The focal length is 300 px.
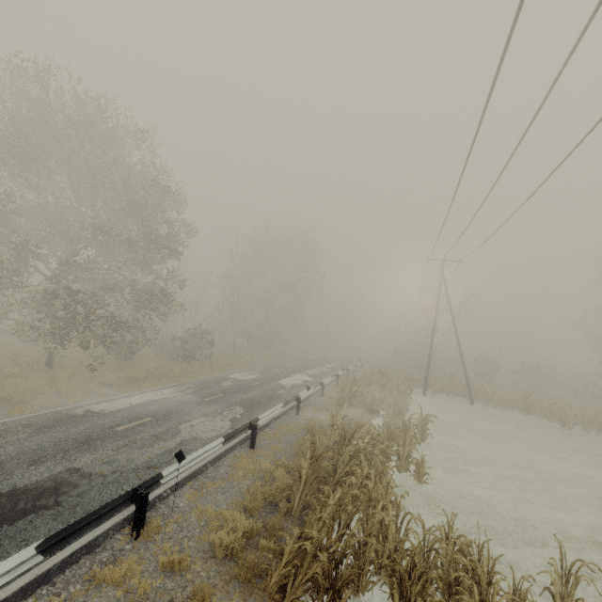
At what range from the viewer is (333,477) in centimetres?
841

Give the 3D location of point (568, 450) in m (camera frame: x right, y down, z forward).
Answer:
(14.75, 8.22, 16.59)

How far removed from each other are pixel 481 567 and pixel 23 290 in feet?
63.3

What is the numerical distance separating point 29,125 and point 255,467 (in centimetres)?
1942

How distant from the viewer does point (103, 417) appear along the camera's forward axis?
11.4 metres

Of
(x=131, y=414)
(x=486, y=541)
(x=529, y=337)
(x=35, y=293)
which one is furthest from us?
(x=529, y=337)

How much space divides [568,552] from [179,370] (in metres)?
20.3

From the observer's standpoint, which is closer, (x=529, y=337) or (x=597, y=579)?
(x=597, y=579)

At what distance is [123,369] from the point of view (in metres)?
20.9

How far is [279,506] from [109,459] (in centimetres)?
498

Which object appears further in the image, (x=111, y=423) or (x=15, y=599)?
(x=111, y=423)

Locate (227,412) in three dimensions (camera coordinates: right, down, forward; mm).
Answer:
(-3377, 5098, 13766)

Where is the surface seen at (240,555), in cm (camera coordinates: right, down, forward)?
(-115, 480, 568)

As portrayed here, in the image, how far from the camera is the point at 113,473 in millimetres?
7773

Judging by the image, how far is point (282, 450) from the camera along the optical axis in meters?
10.7

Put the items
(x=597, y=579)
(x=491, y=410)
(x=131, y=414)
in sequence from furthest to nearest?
(x=491, y=410) → (x=131, y=414) → (x=597, y=579)

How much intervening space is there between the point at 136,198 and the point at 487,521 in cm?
2267

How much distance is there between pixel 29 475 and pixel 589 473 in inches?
828

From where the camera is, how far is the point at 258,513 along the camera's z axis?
7.27 meters

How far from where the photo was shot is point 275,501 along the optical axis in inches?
301

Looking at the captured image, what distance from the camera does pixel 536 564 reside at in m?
7.47

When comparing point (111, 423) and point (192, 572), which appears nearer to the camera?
point (192, 572)
